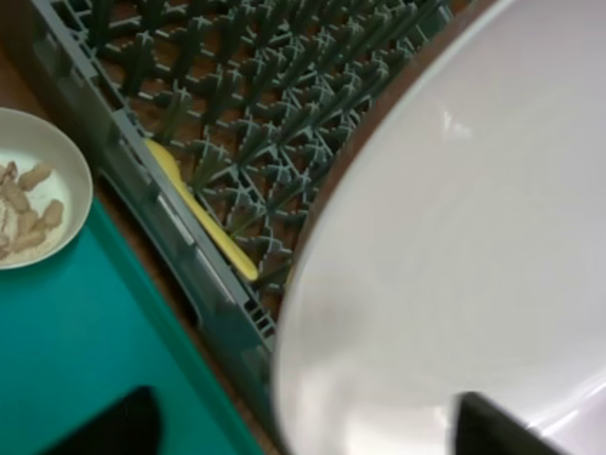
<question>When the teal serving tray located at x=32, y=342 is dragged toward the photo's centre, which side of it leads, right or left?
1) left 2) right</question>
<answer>2</answer>
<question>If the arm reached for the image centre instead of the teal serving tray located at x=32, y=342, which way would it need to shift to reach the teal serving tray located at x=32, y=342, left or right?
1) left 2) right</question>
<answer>1</answer>
